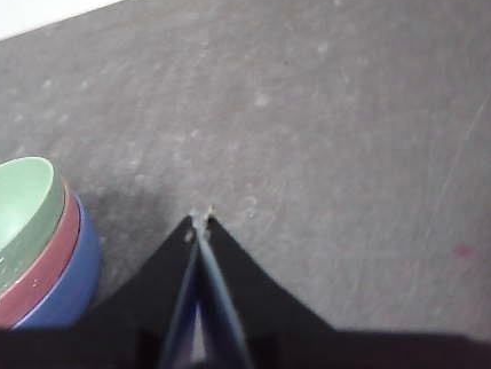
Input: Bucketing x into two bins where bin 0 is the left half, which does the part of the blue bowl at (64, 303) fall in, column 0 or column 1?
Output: column 0
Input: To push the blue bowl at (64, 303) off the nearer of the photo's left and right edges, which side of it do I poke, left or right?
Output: right
